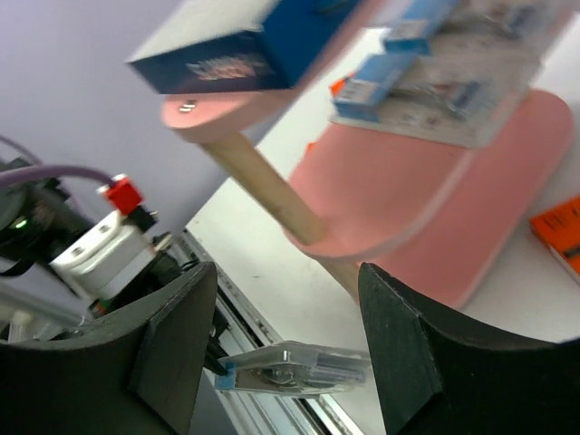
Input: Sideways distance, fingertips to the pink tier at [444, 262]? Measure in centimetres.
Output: right: 19.2 cm
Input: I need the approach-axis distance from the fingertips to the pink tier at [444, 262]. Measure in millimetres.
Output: ~154 mm
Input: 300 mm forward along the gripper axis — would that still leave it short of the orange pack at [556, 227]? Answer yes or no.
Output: no
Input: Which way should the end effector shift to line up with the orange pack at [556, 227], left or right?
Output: right
